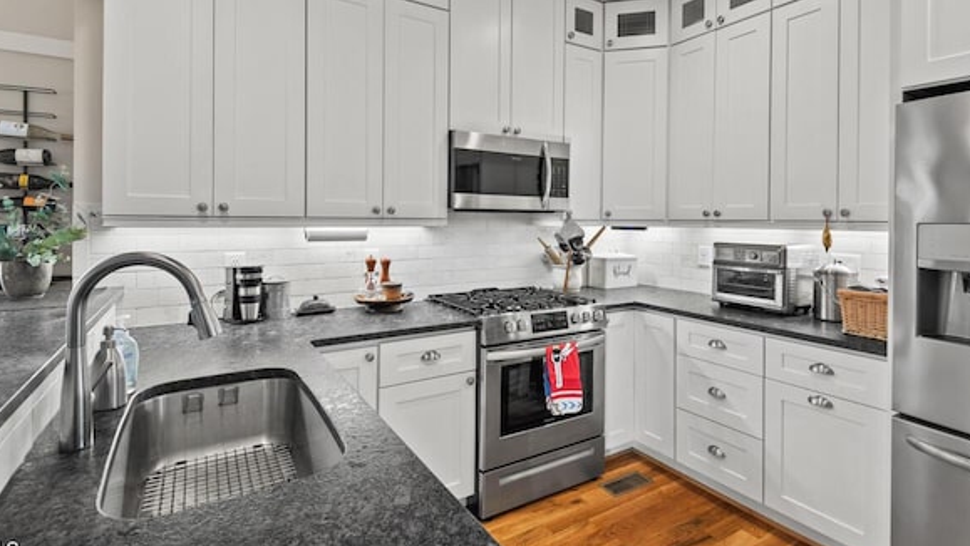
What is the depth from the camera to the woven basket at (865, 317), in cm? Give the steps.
Edges: (862, 288), (862, 337)
True size parallel to the image plane ≈ 20.6 cm
Size in the image = 337 - 288 = 49 px
Focal length ≈ 530 px
Distance = focal length · true size / size in the image = 530 · 20.6 / 49 = 222.8 cm
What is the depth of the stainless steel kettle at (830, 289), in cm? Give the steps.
Edges: (834, 258), (834, 323)
True size parallel to the image plane ≈ 29.9 cm
Size in the image = 323 - 258 = 65 px
Distance = focal length · true size / size in the image = 530 · 29.9 / 65 = 243.8 cm
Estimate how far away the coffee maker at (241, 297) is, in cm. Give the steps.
Edges: (243, 265), (243, 323)
True size parallel to the image plane ≈ 24.9 cm
Size in the image = 323 - 265 = 58 px
Distance = focal length · true size / size in the image = 530 · 24.9 / 58 = 227.5 cm
